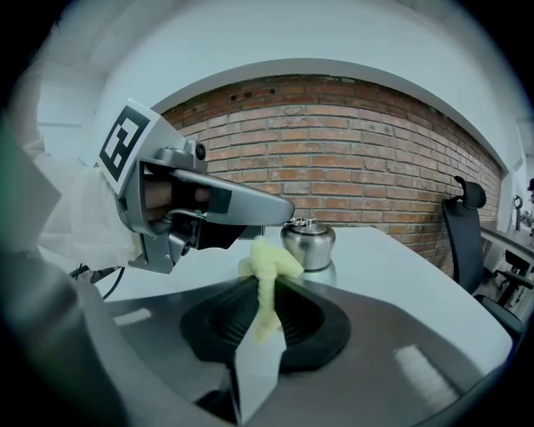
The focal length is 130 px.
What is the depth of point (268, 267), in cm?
10.0
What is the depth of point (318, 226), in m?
0.114
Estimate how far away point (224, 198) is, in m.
0.089
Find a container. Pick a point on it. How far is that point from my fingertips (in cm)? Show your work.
Where the fingertips would meet: at (258, 273), depth ≈ 10.7 cm
Container: at (308, 241), depth ≈ 10.3 cm
Ahead = object depth - fingertip depth = 10.3 - 10.7 = -0.4 cm
Right of the fingertips ≈ 4.2 cm
Down from the fingertips ≈ -3.0 cm
Straight-line distance = √(ahead² + right² + down²) = √((-0.4)² + 4.2² + (-3.0)²) = 5.2 cm
